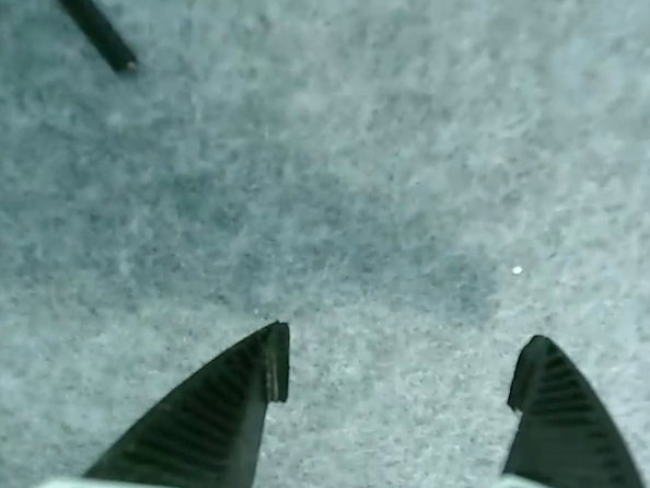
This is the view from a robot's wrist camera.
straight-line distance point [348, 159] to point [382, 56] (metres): 0.023
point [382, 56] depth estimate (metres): 0.105
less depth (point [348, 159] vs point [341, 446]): point [348, 159]
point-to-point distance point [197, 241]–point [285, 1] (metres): 0.057
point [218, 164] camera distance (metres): 0.114
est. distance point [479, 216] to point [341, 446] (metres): 0.078
